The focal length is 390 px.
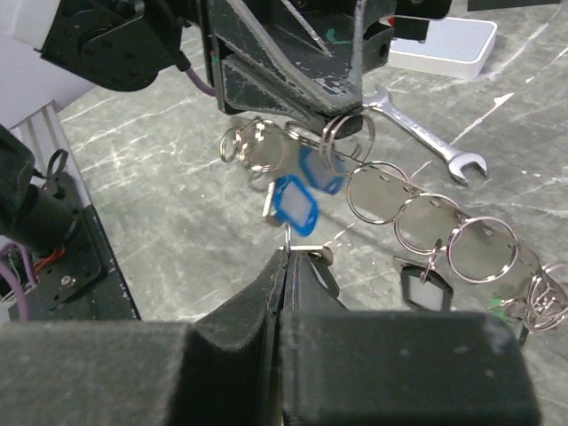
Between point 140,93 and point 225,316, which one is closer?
point 225,316

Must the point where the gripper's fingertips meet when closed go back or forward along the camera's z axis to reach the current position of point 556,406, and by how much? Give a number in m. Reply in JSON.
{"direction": "forward", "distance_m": 0.092}

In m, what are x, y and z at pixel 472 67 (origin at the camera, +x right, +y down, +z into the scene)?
(0.200, -0.154, 0.393)

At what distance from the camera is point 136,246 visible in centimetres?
43.7

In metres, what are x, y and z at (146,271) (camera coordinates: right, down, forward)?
(-0.144, 0.061, 0.414)

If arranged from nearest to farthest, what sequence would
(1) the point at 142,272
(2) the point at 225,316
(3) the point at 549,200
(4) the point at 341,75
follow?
(2) the point at 225,316 → (4) the point at 341,75 → (3) the point at 549,200 → (1) the point at 142,272

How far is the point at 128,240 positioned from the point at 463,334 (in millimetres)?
456

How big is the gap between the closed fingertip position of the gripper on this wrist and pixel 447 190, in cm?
24.9

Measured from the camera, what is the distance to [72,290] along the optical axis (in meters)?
0.422

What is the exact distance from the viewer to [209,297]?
14.66 inches

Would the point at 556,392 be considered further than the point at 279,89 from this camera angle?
Yes

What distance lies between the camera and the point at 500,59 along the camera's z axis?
403 mm

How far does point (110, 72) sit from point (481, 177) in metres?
0.311

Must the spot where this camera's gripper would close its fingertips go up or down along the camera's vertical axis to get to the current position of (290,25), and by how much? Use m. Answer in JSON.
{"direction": "up", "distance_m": 0.094}

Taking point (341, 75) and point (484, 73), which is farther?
point (484, 73)

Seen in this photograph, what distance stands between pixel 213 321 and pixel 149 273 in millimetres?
357

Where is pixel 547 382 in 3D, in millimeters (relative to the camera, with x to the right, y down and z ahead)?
(179, 115, 250)

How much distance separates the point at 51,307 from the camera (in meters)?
0.420

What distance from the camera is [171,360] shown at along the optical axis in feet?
0.107

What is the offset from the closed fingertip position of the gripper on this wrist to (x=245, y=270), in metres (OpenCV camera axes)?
(-0.040, 0.037, 0.225)

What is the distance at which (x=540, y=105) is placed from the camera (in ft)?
1.178

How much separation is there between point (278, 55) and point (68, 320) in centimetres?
38.9

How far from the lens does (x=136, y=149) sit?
1.731 feet

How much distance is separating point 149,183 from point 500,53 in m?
0.435

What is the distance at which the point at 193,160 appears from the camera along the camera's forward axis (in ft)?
1.576

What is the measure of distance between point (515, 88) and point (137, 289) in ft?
1.447

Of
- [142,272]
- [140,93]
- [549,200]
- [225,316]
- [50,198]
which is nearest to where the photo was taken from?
[225,316]
